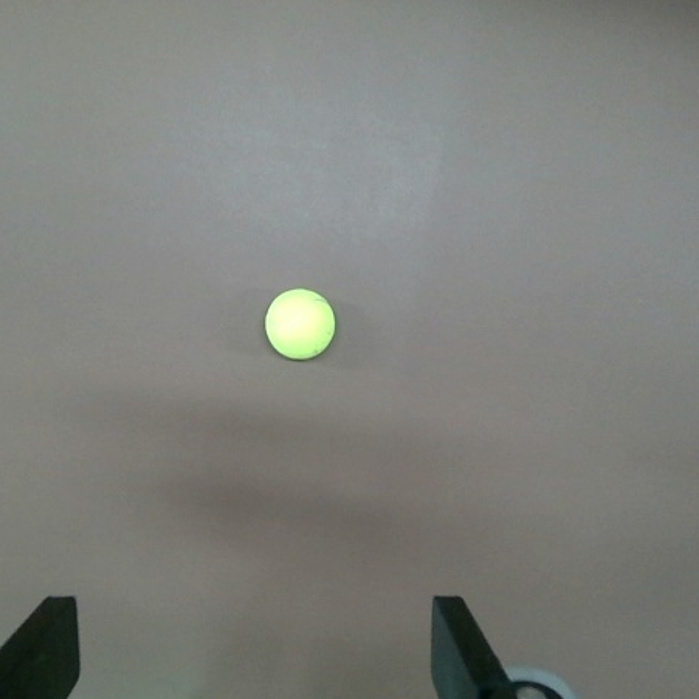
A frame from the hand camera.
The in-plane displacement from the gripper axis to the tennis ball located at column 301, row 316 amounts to 1.6 centimeters to the right and 8.4 centimeters up.
